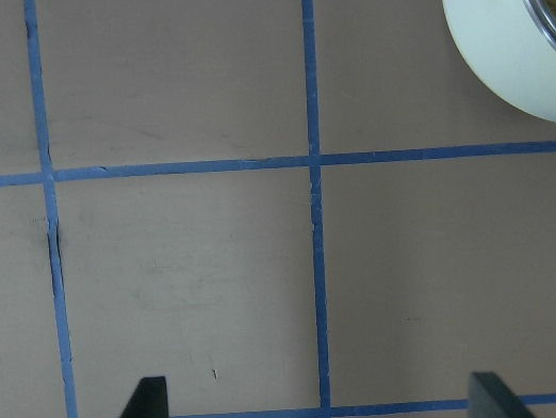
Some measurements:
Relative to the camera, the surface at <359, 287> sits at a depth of forty-six centimetres.
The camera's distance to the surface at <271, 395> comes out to forty-seven centimetres.
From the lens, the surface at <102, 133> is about forty-four centimetres away.
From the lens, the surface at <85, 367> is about forty-six centimetres away.
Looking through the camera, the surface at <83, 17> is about forty-three centimetres away.
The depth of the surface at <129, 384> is forty-seven centimetres.
